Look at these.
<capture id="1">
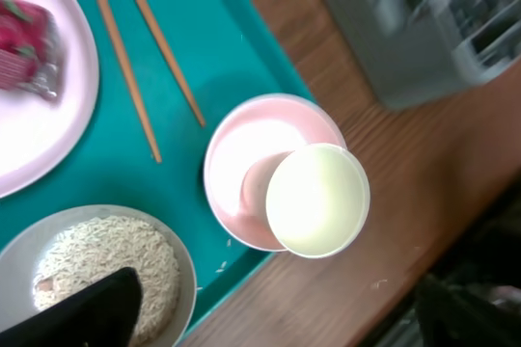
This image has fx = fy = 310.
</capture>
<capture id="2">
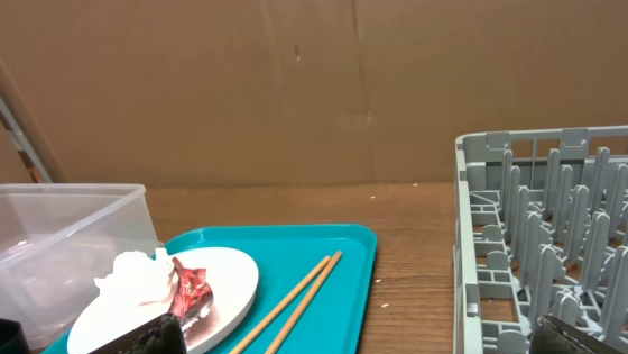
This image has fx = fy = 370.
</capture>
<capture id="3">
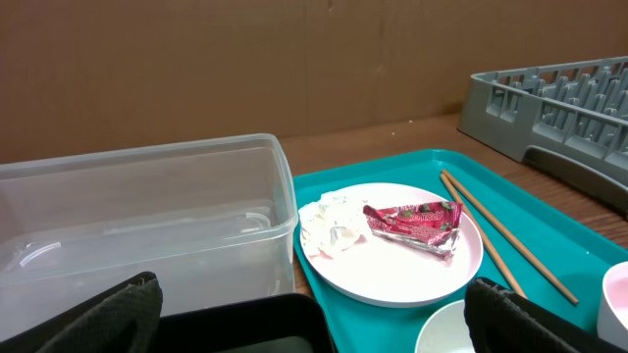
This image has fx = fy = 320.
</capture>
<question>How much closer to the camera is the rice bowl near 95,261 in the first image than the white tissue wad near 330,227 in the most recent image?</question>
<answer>131 mm.</answer>
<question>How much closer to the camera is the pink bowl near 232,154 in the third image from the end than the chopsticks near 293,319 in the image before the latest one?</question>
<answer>114 mm.</answer>
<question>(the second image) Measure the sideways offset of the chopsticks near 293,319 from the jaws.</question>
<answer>62 mm left.</answer>
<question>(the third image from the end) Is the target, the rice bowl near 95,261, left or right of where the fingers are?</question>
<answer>Left.</answer>
